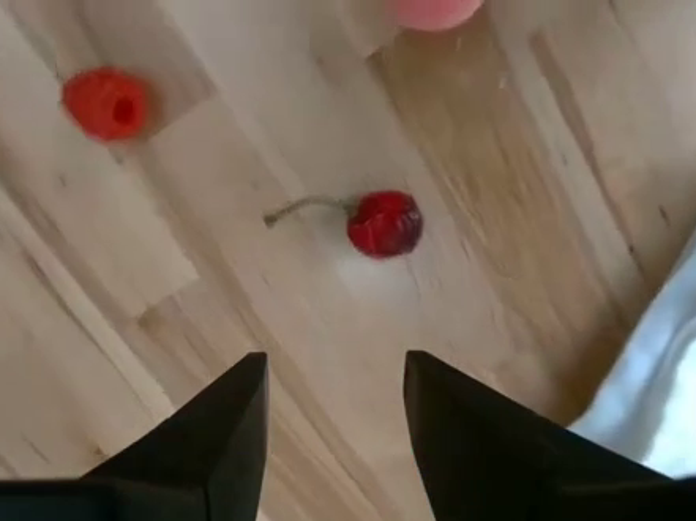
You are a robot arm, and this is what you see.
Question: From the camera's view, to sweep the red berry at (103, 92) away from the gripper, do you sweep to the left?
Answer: yes

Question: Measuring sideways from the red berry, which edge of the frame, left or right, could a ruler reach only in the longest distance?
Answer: right

